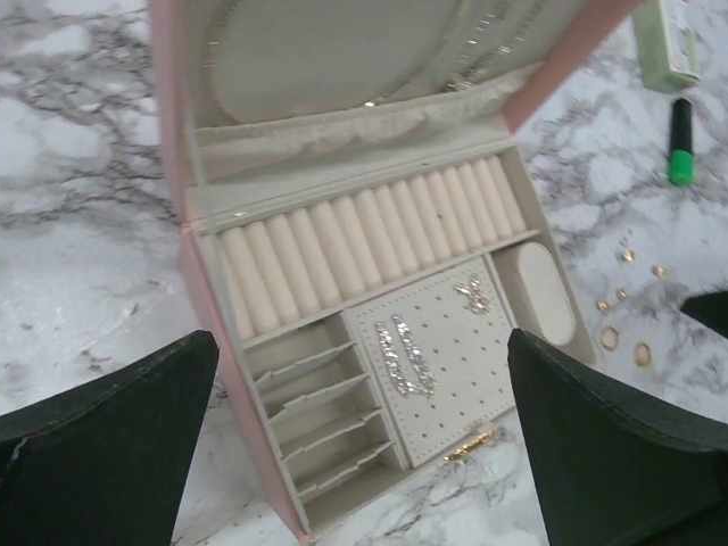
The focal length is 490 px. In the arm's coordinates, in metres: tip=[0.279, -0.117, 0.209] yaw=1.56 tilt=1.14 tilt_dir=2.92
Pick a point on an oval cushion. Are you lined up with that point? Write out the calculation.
Oval cushion: pixel (540, 294)
Spot straight below the gripper: (271, 361)
Gap right in the image ≈ 0.173 m
Gap up in the image ≈ 0.045 m
Image right, in the arm's axes = (cos(yaw), sin(yaw)) = (cos(1.56), sin(1.56)) = (0.011, 1.000)
Image up, in the arm's axes = (-sin(yaw), cos(yaw)) = (-1.000, 0.011)
Move = gap right × image right + gap up × image up = 0.173 × (0.011, 1.000) + 0.045 × (-1.000, 0.011) = (-0.043, 0.173) m
New position = tip + move = (0.279, -0.117) + (-0.043, 0.173) = (0.236, 0.056) m
Distance to move = √((-0.043)² + 0.173²) = 0.178 m
Lined up (within 0.02 m)? 0.178 ≥ 0.02, so no
